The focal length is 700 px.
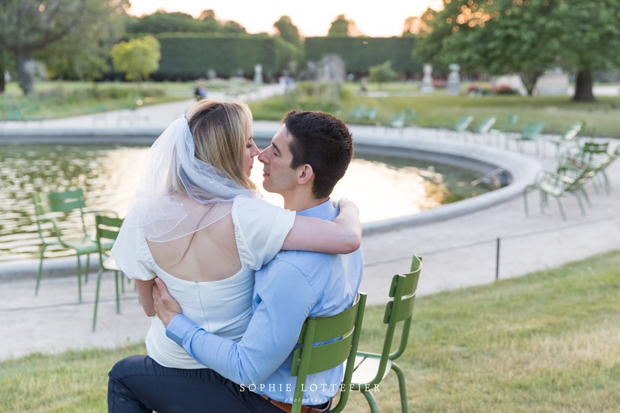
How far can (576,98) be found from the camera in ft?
96.5

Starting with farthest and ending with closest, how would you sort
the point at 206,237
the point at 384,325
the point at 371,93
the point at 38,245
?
the point at 371,93
the point at 38,245
the point at 384,325
the point at 206,237

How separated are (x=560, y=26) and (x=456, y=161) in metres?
12.9

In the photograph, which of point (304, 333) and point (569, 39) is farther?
point (569, 39)

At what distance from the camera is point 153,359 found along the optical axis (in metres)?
2.29

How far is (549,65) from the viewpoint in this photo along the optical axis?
99.4ft

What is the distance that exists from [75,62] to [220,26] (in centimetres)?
4354

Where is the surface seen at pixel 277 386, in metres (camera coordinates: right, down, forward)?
(-0.10, 0.57, 2.22)

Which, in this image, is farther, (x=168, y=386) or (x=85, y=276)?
(x=85, y=276)

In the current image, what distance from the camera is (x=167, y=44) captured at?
2069 inches

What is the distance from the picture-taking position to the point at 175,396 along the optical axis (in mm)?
2225

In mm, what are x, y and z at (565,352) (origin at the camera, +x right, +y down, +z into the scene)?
(1392, 795, 3811)

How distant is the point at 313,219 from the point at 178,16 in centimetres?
7606

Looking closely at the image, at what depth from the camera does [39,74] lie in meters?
45.3

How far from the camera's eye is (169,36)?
53.0m

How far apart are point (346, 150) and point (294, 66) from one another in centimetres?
5624

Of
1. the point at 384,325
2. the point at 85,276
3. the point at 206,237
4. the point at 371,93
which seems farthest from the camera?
the point at 371,93

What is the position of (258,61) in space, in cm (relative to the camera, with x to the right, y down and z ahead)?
(-395, -1122, 5403)

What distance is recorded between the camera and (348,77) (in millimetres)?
60531

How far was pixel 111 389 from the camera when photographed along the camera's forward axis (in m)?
2.28

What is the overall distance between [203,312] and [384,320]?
2.58ft

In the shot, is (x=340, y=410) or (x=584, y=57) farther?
(x=584, y=57)

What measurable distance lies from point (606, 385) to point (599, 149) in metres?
8.80
